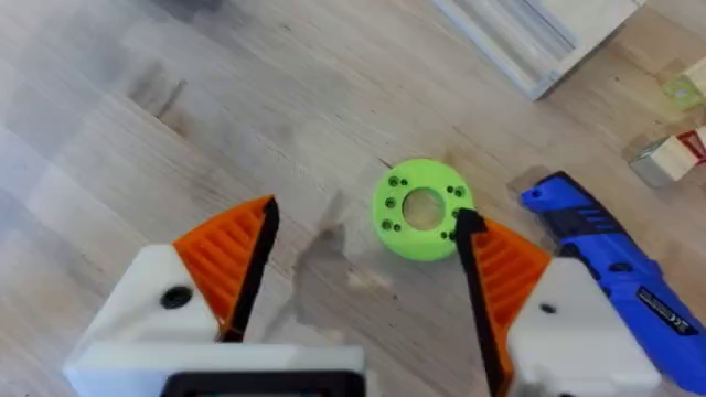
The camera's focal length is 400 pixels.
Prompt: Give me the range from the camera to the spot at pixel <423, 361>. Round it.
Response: about 34 centimeters

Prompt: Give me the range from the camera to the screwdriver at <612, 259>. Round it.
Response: about 32 centimeters

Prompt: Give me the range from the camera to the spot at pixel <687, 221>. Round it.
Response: about 36 centimeters

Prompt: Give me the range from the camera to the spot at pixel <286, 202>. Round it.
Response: about 37 centimeters

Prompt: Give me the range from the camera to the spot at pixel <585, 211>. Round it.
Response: about 33 centimeters

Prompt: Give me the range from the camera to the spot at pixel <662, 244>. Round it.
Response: about 35 centimeters

